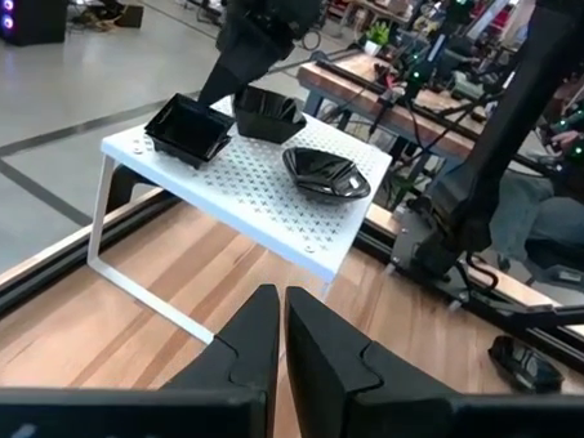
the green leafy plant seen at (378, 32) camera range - 7 feet
